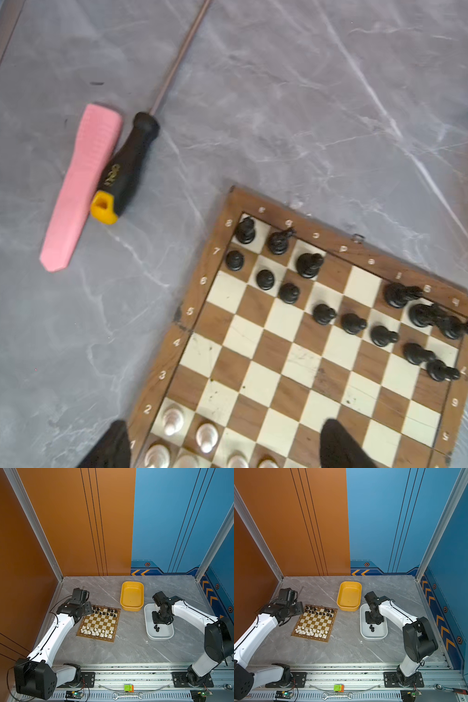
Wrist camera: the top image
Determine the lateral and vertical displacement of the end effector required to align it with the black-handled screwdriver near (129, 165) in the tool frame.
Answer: Left by 0.078m; up by 0.037m.
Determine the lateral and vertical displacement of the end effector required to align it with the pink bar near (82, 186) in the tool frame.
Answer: Left by 0.121m; up by 0.021m.
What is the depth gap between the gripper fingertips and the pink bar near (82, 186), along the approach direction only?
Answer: 0.207m.
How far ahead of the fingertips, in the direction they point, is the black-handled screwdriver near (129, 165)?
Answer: 0.207m.
